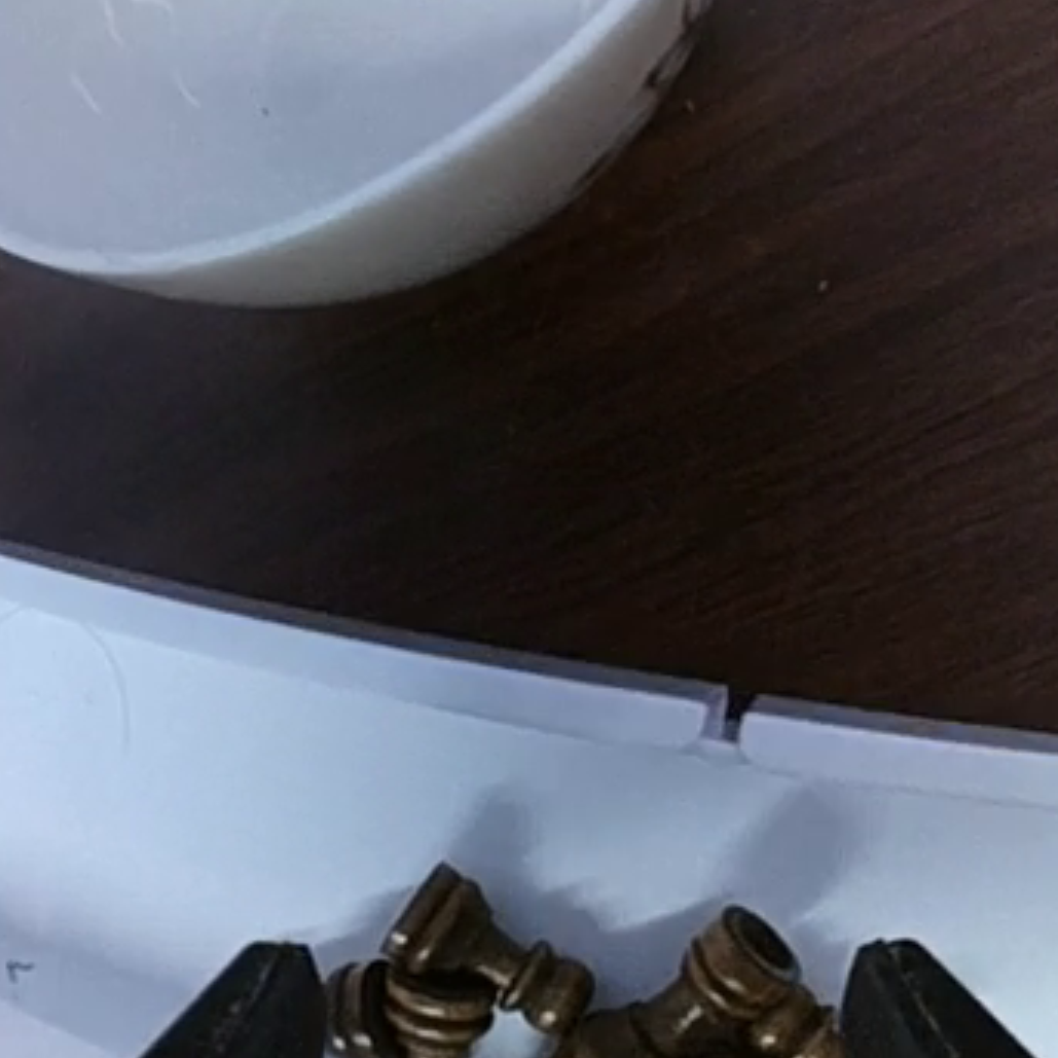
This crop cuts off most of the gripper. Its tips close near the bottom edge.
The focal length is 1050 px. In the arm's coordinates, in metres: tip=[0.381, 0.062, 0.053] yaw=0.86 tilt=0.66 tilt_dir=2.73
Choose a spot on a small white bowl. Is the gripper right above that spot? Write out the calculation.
Small white bowl: pixel (279, 7)
Where the gripper would land: (649, 910)
Gap right in the picture ≈ -0.057 m
Gap up in the picture ≈ 0.142 m
Picture right, in the arm's axes = (cos(yaw), sin(yaw)) = (cos(0.86), sin(0.86)) = (0.652, 0.758)
Picture up, in the arm's axes = (-sin(yaw), cos(yaw)) = (-0.758, 0.652)
Move = gap right × picture right + gap up × picture up = -0.057 × (0.652, 0.758) + 0.142 × (-0.758, 0.652) = (-0.145, 0.049) m
Target = tip + move = (0.381, 0.062) + (-0.145, 0.049) = (0.236, 0.111) m
Distance to move = √((-0.145)² + 0.049²) = 0.153 m
Lined up (within 0.02 m)? 0.153 ≥ 0.02, so no
